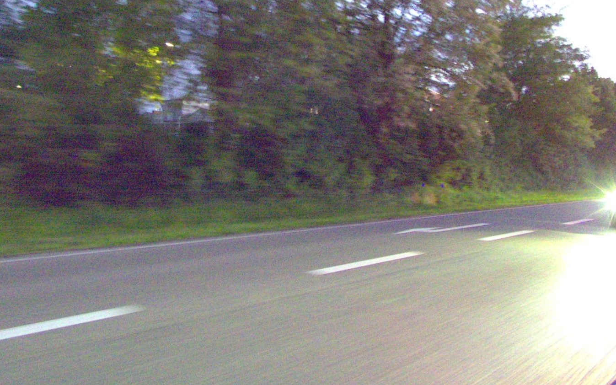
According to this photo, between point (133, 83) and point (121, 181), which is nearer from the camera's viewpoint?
point (121, 181)

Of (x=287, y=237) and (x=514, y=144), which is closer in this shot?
(x=287, y=237)

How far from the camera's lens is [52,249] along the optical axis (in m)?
7.71

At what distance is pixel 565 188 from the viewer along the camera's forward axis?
37.8 meters

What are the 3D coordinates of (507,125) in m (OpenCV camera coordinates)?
(13.97, -4.64, 33.94)

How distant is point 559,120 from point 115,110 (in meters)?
40.4

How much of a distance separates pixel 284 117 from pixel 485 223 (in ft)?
27.7

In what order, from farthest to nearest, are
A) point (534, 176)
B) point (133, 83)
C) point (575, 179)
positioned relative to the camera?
1. point (575, 179)
2. point (534, 176)
3. point (133, 83)

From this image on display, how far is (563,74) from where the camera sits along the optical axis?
112ft

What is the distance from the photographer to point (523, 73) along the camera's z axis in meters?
35.0

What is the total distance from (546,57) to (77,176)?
34.0 metres

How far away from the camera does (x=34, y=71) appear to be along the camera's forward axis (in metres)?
12.0

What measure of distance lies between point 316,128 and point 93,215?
10.5 m

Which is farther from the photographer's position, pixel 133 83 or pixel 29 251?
pixel 133 83

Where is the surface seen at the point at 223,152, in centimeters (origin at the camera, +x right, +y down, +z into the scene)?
(-296, -133, 1552)

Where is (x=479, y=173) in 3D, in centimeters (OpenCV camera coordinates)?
(1011, -115, 2846)

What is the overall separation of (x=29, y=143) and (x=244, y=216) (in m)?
6.28

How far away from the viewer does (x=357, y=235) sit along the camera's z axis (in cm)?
1091

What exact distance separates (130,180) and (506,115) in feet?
96.5

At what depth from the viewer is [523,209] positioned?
2092cm

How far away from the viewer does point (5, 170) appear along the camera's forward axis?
9.55 m

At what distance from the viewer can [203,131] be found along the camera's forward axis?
1598cm

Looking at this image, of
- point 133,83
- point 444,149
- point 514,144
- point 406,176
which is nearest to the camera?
point 133,83
